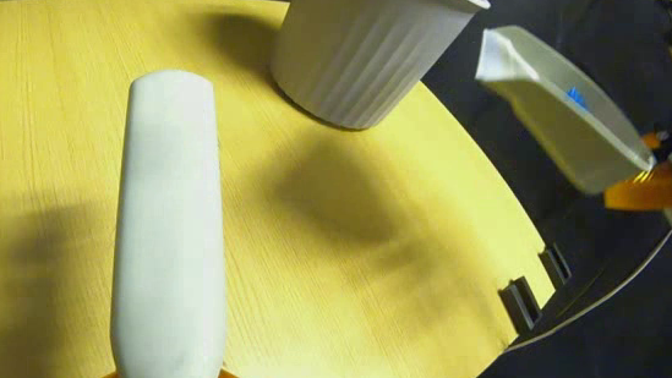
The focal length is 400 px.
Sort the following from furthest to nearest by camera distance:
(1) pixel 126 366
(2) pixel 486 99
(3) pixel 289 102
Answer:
(2) pixel 486 99 > (3) pixel 289 102 > (1) pixel 126 366

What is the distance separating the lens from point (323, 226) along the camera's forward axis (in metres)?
0.35

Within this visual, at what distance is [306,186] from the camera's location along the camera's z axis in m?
0.37

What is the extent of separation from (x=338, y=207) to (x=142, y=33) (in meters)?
0.33

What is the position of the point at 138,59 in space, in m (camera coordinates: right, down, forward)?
(-0.205, -0.168, 0.371)

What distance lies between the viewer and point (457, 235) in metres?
0.46

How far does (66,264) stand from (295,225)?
190 millimetres

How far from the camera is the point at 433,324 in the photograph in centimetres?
35.3

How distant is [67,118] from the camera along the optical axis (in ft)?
0.91

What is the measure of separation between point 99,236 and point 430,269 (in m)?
0.31

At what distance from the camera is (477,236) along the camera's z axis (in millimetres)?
479

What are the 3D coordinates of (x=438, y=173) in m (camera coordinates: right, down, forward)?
(0.141, -0.023, 0.515)

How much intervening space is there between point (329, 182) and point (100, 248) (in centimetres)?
22.8

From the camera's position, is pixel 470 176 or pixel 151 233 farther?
pixel 470 176

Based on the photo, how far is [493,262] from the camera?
46.7 centimetres

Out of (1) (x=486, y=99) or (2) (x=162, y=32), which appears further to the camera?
(1) (x=486, y=99)

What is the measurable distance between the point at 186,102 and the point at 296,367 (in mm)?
222

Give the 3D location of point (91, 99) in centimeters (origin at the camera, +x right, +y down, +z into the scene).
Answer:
(-22.0, -10.0, 30.3)

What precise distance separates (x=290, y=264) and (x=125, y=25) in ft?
1.26

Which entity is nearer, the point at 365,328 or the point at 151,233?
the point at 151,233

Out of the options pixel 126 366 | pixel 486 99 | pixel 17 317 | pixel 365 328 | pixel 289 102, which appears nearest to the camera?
pixel 126 366

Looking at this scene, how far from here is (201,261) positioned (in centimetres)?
10.8

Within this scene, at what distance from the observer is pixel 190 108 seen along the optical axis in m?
0.13
